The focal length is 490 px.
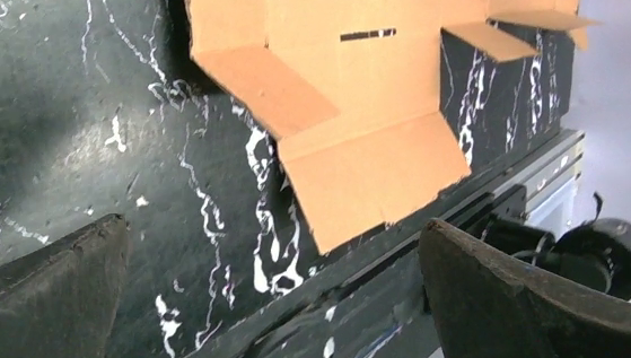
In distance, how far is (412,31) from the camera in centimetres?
36.0

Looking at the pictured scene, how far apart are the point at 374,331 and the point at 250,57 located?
265mm

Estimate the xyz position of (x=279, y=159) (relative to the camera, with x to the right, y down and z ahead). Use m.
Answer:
(-0.022, -0.011, 0.290)

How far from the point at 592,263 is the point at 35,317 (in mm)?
438

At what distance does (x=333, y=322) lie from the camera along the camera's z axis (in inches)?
14.59

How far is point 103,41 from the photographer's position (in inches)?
7.91

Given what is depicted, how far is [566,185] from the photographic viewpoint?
69.6cm

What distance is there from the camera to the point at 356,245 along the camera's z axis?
14.43 inches

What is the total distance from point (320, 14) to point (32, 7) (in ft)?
0.524

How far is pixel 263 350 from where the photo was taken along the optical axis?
1.046 ft

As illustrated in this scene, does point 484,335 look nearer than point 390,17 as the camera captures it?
Yes

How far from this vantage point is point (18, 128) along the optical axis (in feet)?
0.601

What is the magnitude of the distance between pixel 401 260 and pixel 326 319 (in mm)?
94

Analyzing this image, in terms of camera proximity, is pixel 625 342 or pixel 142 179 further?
pixel 142 179

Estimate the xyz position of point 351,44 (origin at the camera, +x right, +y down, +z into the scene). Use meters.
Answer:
(0.023, -0.086, 0.314)

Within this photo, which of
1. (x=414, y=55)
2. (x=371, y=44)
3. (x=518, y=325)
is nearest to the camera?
(x=518, y=325)

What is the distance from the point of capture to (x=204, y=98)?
0.801 ft

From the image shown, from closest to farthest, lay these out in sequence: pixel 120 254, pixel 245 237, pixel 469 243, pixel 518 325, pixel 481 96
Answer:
pixel 518 325
pixel 469 243
pixel 120 254
pixel 245 237
pixel 481 96

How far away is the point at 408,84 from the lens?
367 mm

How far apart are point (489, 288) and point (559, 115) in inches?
23.58

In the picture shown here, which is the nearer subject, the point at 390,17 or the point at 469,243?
the point at 469,243

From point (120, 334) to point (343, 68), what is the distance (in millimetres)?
202

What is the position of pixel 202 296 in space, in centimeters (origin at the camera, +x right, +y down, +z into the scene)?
(-6.3, 6.5, 26.9)
